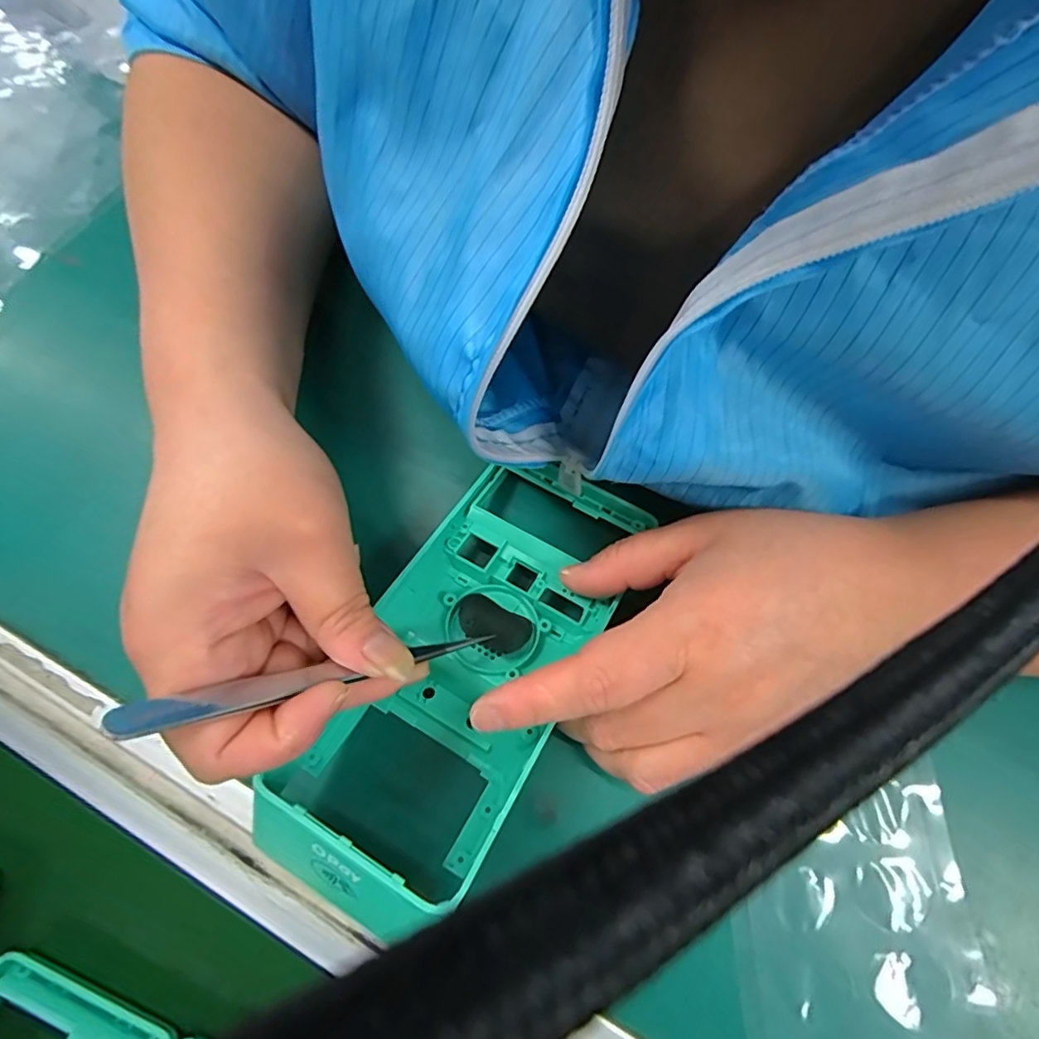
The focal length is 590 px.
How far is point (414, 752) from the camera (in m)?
0.212
